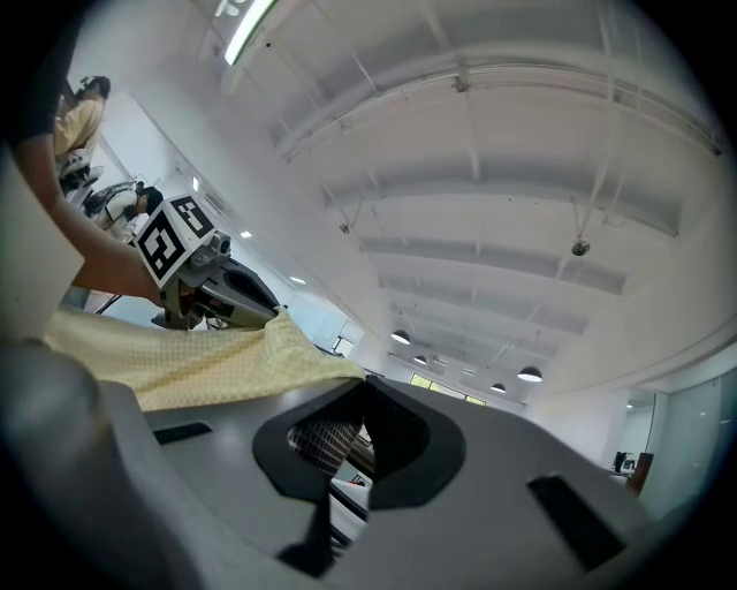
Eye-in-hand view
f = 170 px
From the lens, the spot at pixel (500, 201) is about 178cm away.
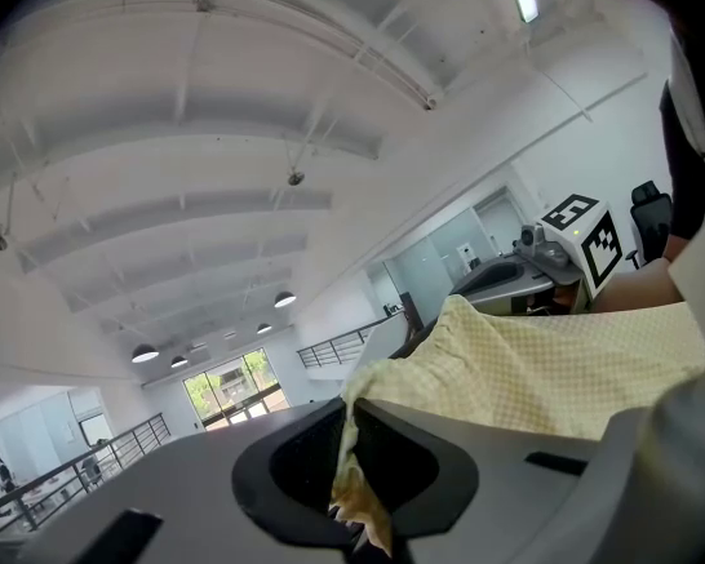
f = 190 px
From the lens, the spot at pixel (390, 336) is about 330cm away.
